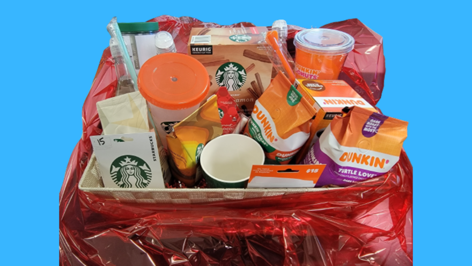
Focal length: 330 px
Longest side of the woven wicker basket at column 169, row 194 — how long? Roughly is fine.
about 35 centimetres

Edge to edge, how wide is the cinnamon k-cup box at column 234, row 61? Roughly is fine.
about 15 centimetres

Now find how far the cinnamon k-cup box at column 234, row 61 is from the woven wicker basket at column 169, row 194. Roughly is fine.
about 25 centimetres

In the real world, how wide is the dunkin' plastic cup at column 172, row 89? Roughly is fine.
about 10 centimetres

Measure the width of the orange coffee bag at column 280, row 120 from the image. Roughly is fine.
about 9 centimetres

Looking at this photo, what's the depth of the dunkin' turtle lover bag at column 357, row 147? Roughly is fine.
about 46 centimetres

Longest side of the orange gift card at column 285, row 175 — how long? Roughly is fine.
about 10 centimetres

